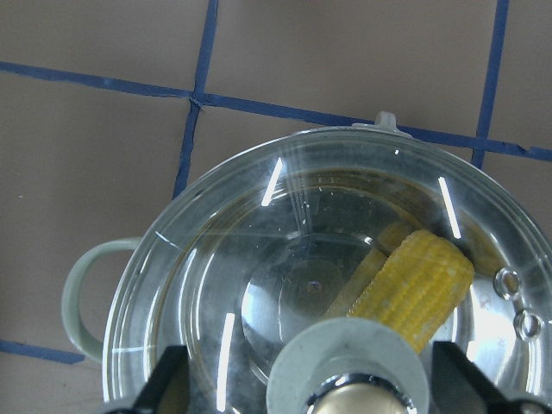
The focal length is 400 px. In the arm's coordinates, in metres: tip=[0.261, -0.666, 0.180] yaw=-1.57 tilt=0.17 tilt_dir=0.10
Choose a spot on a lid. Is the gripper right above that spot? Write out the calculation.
Lid: pixel (246, 259)
Spot straight below the gripper: (305, 342)
Error right in the picture ≈ -0.038 m
Error up in the picture ≈ 0.028 m
Picture right, in the arm's axes = (cos(yaw), sin(yaw)) = (cos(-1.57), sin(-1.57)) = (0.001, -1.000)
Picture up, in the arm's axes = (-sin(yaw), cos(yaw)) = (1.000, 0.001)
Move = error right × picture right + error up × picture up = -0.038 × (0.001, -1.000) + 0.028 × (1.000, 0.001) = (0.028, 0.038) m
Goal = tip + move = (0.261, -0.666) + (0.028, 0.038) = (0.289, -0.628) m
Distance to move = √(0.028² + 0.038²) = 0.047 m
Lined up (within 0.02 m)? 0.047 ≥ 0.02, so no
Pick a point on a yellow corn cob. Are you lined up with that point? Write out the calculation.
Yellow corn cob: pixel (424, 279)
Spot straight below the gripper: (305, 342)
Error right in the picture ≈ 0.075 m
Error up in the picture ≈ 0.016 m
Picture right, in the arm's axes = (cos(yaw), sin(yaw)) = (cos(-1.57), sin(-1.57)) = (0.001, -1.000)
Picture up, in the arm's axes = (-sin(yaw), cos(yaw)) = (1.000, 0.001)
Move = error right × picture right + error up × picture up = 0.075 × (0.001, -1.000) + 0.016 × (1.000, 0.001) = (0.016, -0.075) m
Goal = tip + move = (0.261, -0.666) + (0.016, -0.075) = (0.277, -0.741) m
Distance to move = √(0.016² + (-0.075)²) = 0.077 m
Lined up (within 0.02 m)? 0.077 ≥ 0.02, so no
